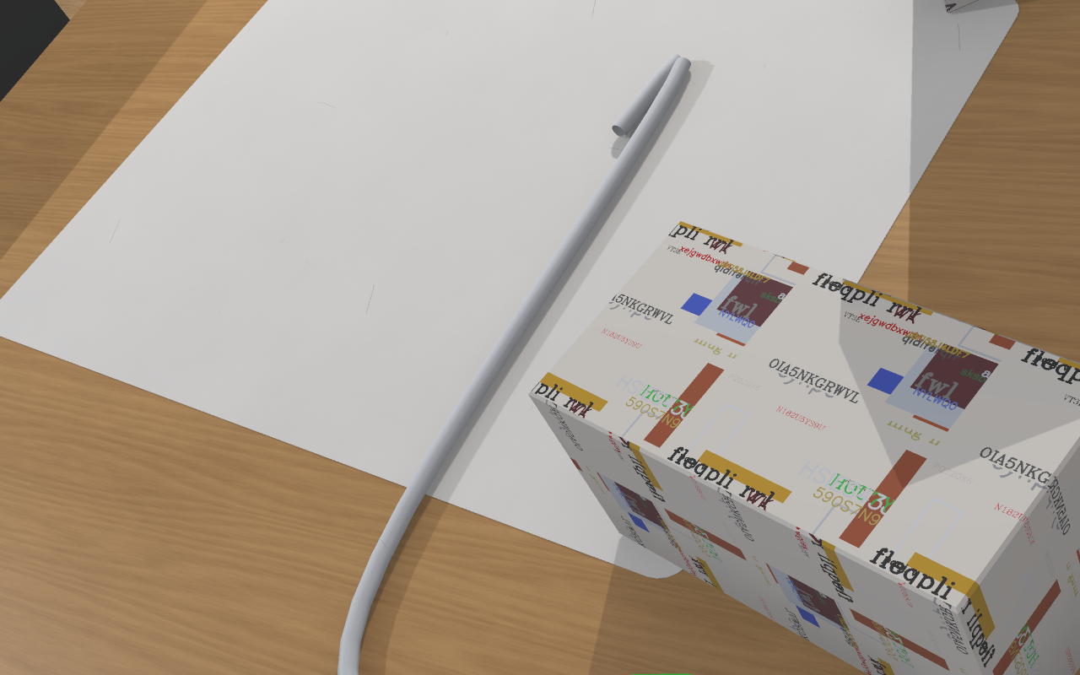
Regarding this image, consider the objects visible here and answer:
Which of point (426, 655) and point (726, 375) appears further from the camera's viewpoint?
point (426, 655)

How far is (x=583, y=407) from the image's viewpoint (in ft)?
1.261

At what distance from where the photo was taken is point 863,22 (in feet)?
1.792

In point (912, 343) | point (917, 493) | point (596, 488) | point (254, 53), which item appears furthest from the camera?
point (254, 53)

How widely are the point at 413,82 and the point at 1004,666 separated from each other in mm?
387

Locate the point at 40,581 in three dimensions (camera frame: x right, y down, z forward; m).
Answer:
(-0.174, 0.085, 0.530)

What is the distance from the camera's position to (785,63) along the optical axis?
549 millimetres

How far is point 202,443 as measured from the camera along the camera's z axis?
54.3cm

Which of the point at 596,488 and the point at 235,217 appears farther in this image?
the point at 235,217

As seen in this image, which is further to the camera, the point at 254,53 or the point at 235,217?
the point at 254,53

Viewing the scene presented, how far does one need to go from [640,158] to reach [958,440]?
238 millimetres

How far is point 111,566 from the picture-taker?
1.708ft

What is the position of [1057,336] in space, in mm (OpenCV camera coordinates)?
(145, 0, 426)

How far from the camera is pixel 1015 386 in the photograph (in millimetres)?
336

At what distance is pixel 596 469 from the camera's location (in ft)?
1.335

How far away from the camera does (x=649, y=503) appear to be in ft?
1.303

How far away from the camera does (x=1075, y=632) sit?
35.2cm

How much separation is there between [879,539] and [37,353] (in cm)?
40.7

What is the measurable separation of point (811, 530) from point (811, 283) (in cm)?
7.3

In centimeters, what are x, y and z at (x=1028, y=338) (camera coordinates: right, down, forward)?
(13.8, 0.0, 42.9)

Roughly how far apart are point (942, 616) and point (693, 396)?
0.085 m

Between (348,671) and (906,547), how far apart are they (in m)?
0.187

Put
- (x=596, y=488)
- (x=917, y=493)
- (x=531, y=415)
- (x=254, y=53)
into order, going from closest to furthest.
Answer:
(x=917, y=493)
(x=596, y=488)
(x=531, y=415)
(x=254, y=53)
